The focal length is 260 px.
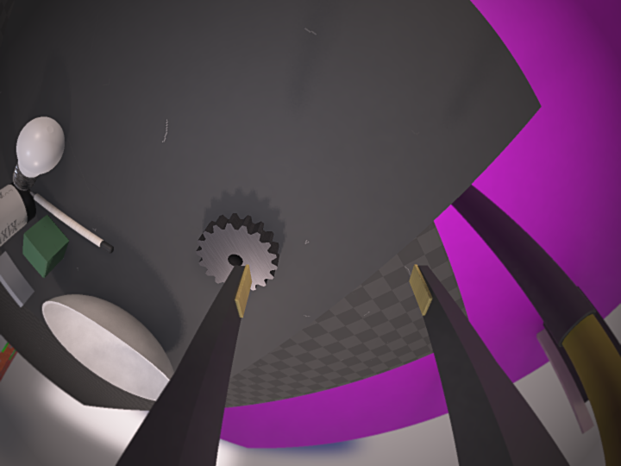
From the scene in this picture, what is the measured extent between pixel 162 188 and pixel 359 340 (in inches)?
8.67

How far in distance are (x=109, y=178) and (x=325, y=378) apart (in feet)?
1.02

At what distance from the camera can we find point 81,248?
18.8 cm

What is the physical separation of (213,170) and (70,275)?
9.83 inches

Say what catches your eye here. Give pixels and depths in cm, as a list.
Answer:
- block [23,281]: 22.6 cm
- cube [44,245]: 15.3 cm
- gear [240,244]: 16.2 cm
- bulb [39,150]: 10.0 cm
- pen [72,223]: 16.6 cm
- bowl [107,347]: 26.1 cm

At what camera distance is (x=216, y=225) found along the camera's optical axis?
0.508 ft

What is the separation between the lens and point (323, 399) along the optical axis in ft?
7.62

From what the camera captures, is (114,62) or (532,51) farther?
(532,51)

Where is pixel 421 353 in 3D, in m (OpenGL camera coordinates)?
(0.128, -0.139, -0.258)

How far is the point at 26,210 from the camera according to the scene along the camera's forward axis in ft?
0.48

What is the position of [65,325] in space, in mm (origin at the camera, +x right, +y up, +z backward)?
(-318, -120, -212)

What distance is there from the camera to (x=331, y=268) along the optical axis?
189 mm

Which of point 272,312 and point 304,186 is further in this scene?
point 272,312

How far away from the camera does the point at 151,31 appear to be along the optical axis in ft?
0.33

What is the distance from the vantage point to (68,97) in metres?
0.11

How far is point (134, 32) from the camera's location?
9.8 centimetres

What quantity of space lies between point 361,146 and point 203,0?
5.05 inches

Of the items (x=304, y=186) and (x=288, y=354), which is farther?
(x=288, y=354)
